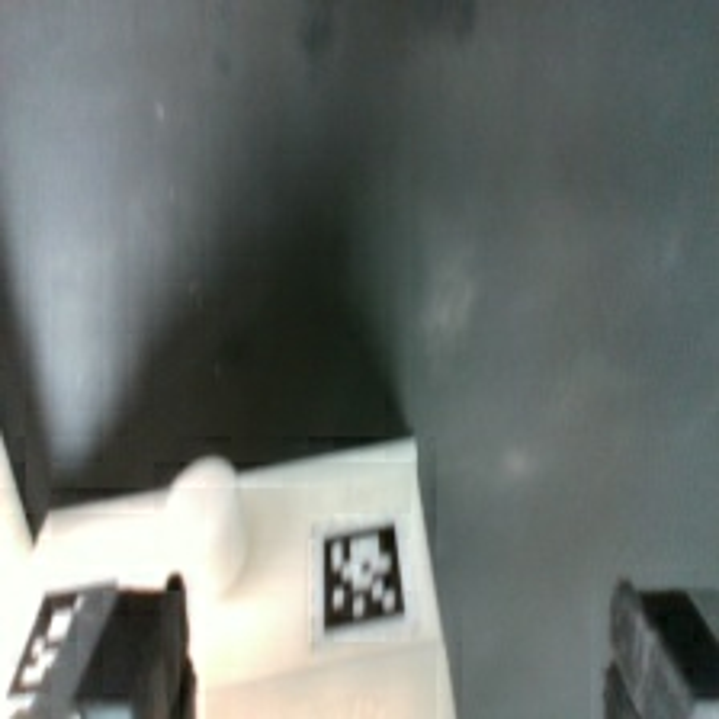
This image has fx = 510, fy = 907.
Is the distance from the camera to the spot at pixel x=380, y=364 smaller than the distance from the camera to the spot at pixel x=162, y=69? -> no
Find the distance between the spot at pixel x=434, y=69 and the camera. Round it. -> 13 cm
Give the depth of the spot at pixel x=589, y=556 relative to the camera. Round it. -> 18 cm
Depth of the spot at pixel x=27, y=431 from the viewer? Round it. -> 15 cm
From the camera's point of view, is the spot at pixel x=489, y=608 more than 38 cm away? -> no
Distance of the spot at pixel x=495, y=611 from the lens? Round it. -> 18 cm
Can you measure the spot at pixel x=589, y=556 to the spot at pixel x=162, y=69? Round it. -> 16 cm
